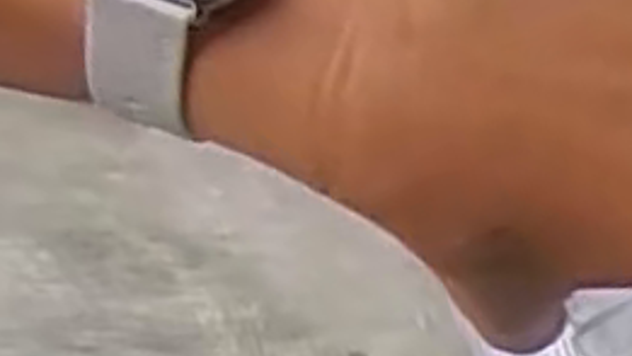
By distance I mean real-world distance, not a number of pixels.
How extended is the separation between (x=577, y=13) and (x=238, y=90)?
2.84 inches

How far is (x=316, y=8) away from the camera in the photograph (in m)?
0.32

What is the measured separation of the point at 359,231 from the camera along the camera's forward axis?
1.62m

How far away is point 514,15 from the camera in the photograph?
31.3cm

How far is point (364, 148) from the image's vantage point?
320 mm

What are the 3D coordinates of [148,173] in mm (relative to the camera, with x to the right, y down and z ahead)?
(-189, -6, 1750)

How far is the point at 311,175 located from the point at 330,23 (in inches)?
1.32

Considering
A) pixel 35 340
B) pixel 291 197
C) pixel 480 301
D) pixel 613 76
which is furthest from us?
pixel 291 197

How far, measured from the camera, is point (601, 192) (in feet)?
1.04

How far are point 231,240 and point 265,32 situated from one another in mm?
1349

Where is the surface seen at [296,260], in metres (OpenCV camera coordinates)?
(-0.020, 0.088, 1.646)

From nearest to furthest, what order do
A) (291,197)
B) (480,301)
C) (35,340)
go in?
1. (480,301)
2. (35,340)
3. (291,197)

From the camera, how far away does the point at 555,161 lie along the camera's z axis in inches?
12.42

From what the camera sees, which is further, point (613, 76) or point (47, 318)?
point (47, 318)

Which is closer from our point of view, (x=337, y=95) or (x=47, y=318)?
(x=337, y=95)

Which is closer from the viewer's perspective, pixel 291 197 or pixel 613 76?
pixel 613 76

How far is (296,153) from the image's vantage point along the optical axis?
0.32 m

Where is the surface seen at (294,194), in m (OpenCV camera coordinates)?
(-0.024, 0.018, 1.674)

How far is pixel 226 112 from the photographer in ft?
1.06

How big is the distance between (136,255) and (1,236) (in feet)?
0.50

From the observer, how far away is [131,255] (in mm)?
1658

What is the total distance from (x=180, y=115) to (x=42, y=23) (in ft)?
0.12

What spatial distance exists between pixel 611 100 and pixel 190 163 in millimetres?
1449
